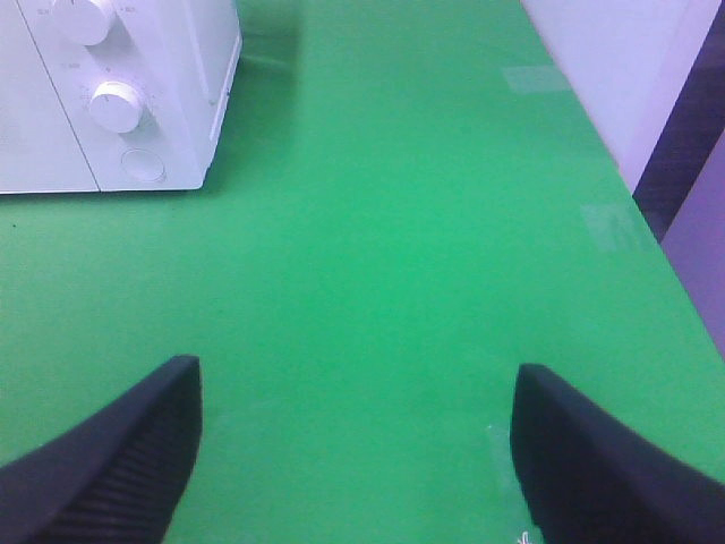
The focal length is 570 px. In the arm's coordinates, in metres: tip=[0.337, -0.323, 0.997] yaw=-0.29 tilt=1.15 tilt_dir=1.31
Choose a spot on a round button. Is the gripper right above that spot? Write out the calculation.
Round button: pixel (84, 22)
Going straight down, the gripper lands: below the picture
Offset right in the picture ~ -0.189 m
Offset up in the picture ~ 0.329 m
Picture right, in the arm's axes = (cos(yaw), sin(yaw)) = (cos(-0.29), sin(-0.29)) = (0.958, -0.286)
Picture up, in the arm's axes = (-sin(yaw), cos(yaw)) = (0.286, 0.958)
Move = offset right * picture right + offset up * picture up = -0.189 * (0.958, -0.286) + 0.329 * (0.286, 0.958) = (-0.087, 0.369) m
New position = tip + move = (0.337, -0.323) + (-0.087, 0.369) = (0.250, 0.046) m
Length of the move = sqrt((-0.087)**2 + 0.369**2) = 0.379 m
Lined up (within 0.02 m)? 0.379 >= 0.02, so no
